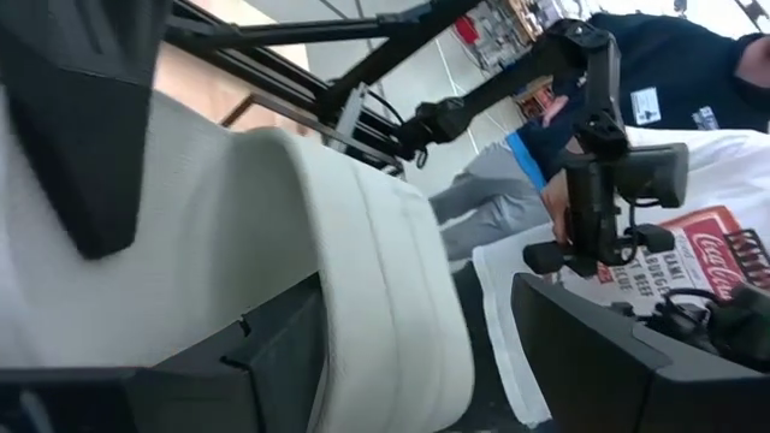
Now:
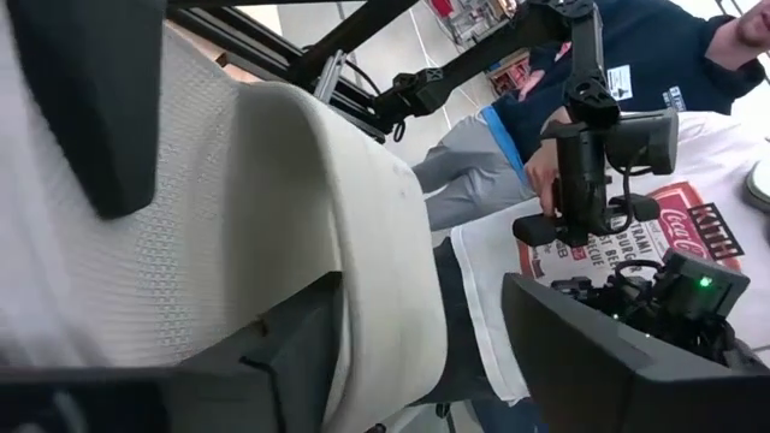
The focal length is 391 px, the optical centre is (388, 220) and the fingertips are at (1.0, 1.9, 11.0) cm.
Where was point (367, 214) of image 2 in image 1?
[351, 231]
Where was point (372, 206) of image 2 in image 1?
[359, 225]
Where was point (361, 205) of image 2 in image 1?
[344, 224]
